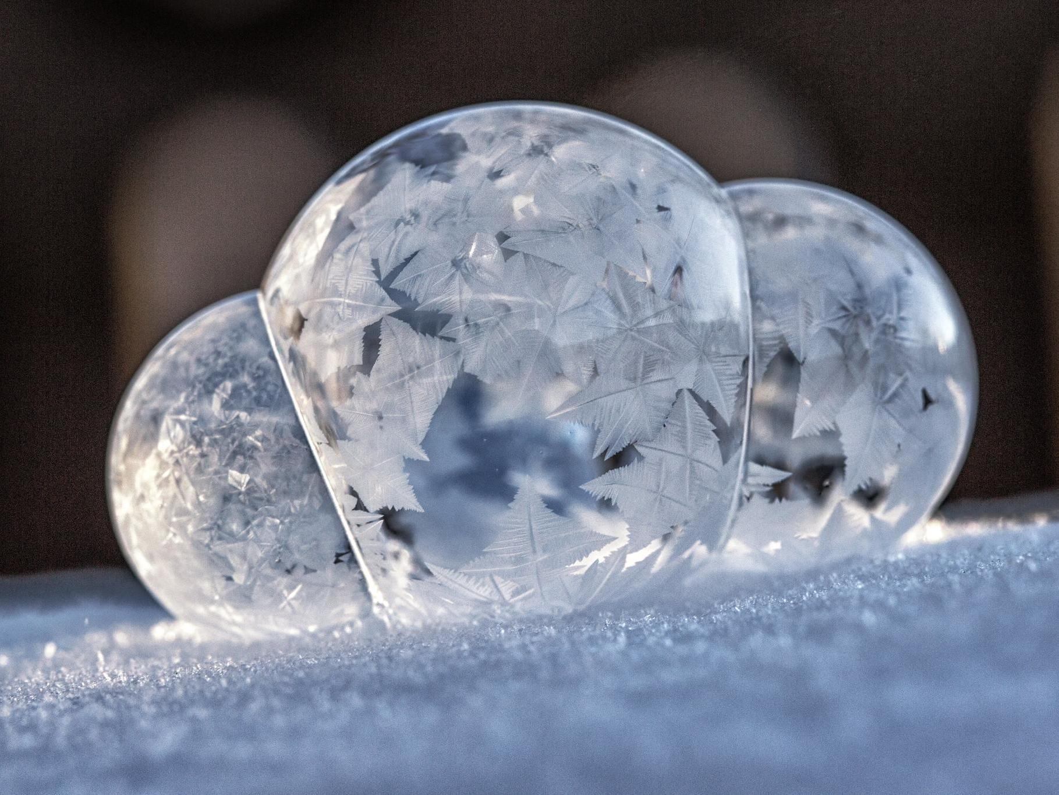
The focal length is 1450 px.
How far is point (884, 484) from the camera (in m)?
0.17
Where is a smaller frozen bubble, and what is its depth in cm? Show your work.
Location: (847, 374)
Edges: (835, 190), (857, 549)
Span in the image = √((857 − 835)² + (549 − 190)²) = 360 px
True span ≈ 4.3 cm
Distance = focal length × true span ÷ span in the image = 1450 × 4.3 ÷ 360 = 17.3 cm
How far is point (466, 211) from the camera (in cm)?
15.4
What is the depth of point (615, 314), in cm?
15.1
